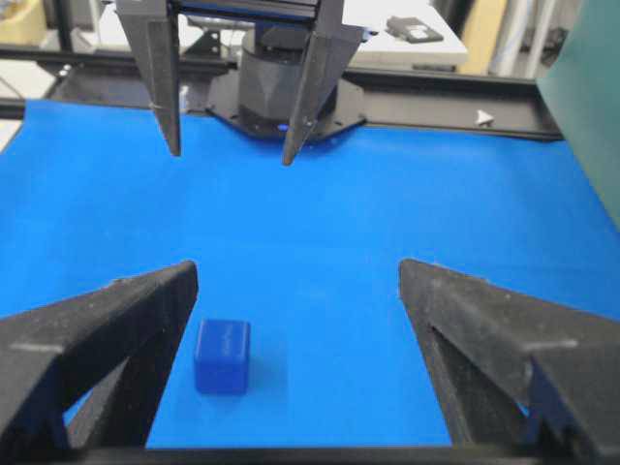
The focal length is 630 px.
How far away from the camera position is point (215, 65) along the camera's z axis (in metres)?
0.842

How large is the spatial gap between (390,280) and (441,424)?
0.493ft

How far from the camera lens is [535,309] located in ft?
0.348

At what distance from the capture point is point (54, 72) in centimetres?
83.6

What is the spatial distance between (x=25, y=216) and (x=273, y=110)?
0.295 m

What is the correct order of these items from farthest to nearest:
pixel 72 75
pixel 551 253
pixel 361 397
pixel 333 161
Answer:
pixel 72 75 > pixel 333 161 > pixel 551 253 > pixel 361 397

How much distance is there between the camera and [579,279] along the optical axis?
1.954 feet

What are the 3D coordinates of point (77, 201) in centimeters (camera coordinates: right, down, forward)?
(-22.6, -3.9, 62.2)

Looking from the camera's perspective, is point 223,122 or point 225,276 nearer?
point 225,276

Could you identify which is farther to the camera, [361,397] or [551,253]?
[551,253]

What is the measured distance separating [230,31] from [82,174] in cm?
47.1

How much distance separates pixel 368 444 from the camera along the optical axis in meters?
0.449

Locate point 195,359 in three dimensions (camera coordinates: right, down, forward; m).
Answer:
(-0.076, 0.082, 0.435)

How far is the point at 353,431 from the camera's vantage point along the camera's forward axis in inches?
17.94

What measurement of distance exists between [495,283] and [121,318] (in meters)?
0.521

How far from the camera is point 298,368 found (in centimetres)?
49.4

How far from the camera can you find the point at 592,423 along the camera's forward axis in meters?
0.078

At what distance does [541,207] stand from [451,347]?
589 mm

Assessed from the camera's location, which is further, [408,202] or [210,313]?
[408,202]

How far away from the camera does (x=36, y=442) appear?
0.263 ft

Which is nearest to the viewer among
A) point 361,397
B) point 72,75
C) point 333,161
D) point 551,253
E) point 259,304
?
point 361,397

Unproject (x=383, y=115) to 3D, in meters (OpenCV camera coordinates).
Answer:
(0.097, -0.157, 0.788)

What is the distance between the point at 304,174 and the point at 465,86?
1.029 ft
